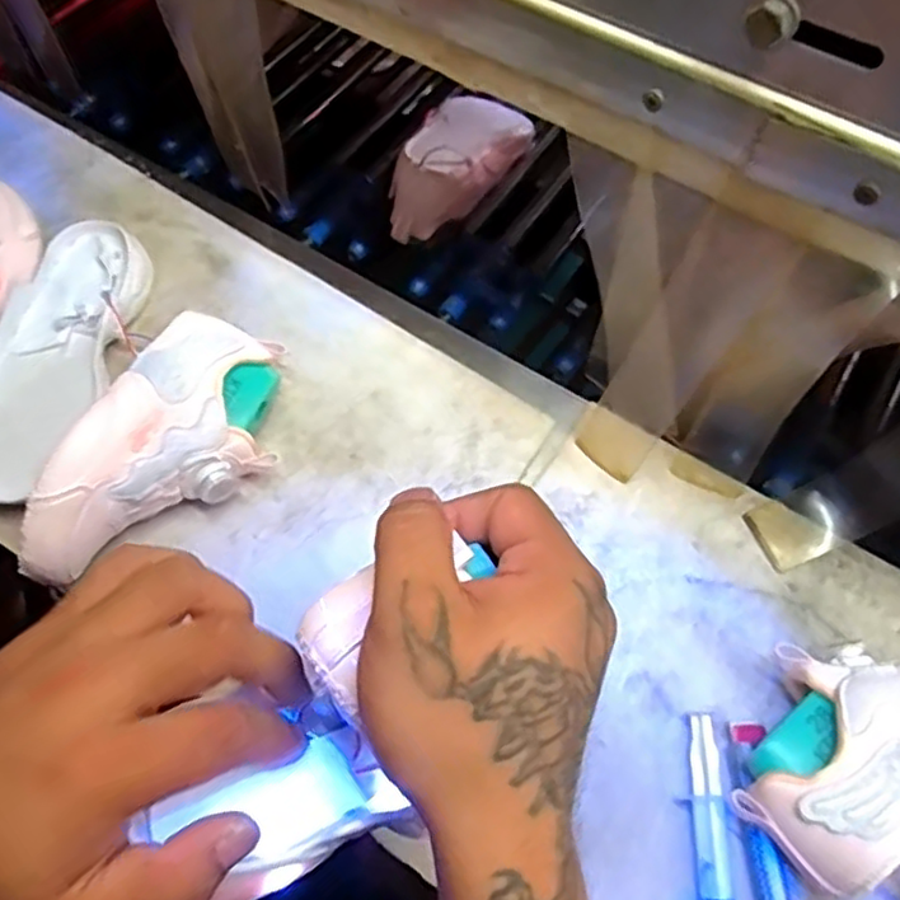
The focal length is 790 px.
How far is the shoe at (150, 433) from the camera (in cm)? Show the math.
Edge pixels: (272, 342), (34, 580)
Actual span parallel to the image plane: about 20.1 cm
Span in pixels = sqrt((272 - 34)^2 + (580 - 342)^2) = 337 px
Depth = focal length * actual span / span in pixels = 790 * 20.1 / 337 = 47.1 cm
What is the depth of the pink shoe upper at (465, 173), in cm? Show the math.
Edge pixels: (513, 109), (393, 238)
Actual span parallel to the image plane: about 14.8 cm
Span in pixels = sqrt((513 - 393)^2 + (238 - 109)^2) = 176 px
Depth = focal length * actual span / span in pixels = 790 * 14.8 / 176 = 66.4 cm
